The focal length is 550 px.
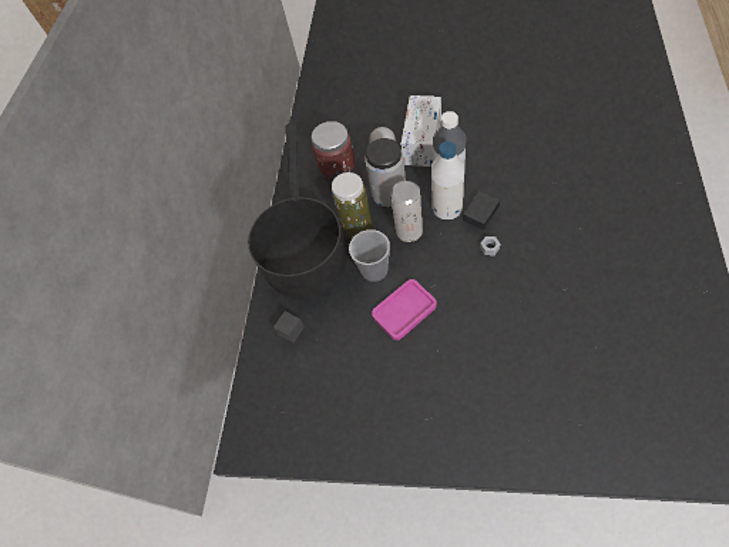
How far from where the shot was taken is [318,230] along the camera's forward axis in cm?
111.9

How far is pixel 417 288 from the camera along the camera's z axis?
102.7 cm

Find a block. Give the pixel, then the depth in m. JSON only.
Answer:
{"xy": [289, 326], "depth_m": 0.988}

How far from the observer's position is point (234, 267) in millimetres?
1767

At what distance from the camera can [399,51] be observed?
53.31 inches

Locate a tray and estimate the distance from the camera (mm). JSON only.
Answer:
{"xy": [405, 309], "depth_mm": 1011}

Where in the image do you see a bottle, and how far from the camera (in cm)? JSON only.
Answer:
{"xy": [447, 183], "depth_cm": 99.4}

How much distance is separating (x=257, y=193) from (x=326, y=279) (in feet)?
3.35

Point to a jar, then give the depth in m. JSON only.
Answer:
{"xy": [332, 148], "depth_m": 1.100}

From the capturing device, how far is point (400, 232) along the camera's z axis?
105.8cm

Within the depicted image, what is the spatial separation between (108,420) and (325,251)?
55.4 centimetres

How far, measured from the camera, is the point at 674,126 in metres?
1.14

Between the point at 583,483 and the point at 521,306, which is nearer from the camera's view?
the point at 583,483

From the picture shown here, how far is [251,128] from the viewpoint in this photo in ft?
6.16

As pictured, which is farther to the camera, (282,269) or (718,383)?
(282,269)

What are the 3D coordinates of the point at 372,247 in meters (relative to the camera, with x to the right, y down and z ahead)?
(0.015, -0.051, 1.042)

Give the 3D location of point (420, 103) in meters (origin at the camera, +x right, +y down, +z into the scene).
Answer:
(0.120, -0.365, 1.163)

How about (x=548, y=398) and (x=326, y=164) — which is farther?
(x=326, y=164)

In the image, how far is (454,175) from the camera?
984 mm

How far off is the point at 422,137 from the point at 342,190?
246 mm

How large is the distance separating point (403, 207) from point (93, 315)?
24.78 inches
